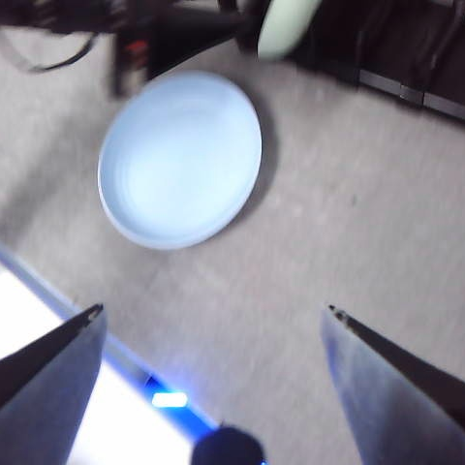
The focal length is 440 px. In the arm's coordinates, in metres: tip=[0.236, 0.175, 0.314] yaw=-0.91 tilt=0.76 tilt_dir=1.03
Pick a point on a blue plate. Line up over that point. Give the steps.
Blue plate: pixel (180, 154)
Where the gripper would land: (323, 358)
Offset right in the picture ≈ -0.148 m
Offset up in the picture ≈ 0.229 m
Picture right, in the arm's axes = (cos(yaw), sin(yaw)) = (cos(-0.91), sin(-0.91)) = (0.614, -0.790)
Picture up, in the arm's axes = (-sin(yaw), cos(yaw)) = (0.790, 0.614)
Move = offset right * picture right + offset up * picture up = -0.148 * (0.614, -0.790) + 0.229 * (0.790, 0.614) = (0.090, 0.258) m
Goal = tip + move = (0.236, 0.175) + (0.090, 0.258) = (0.326, 0.433) m
Length of the move = sqrt(0.090^2 + 0.258^2) = 0.273 m
Already lined up (within 0.02 m)? 0.273 >= 0.02, so no
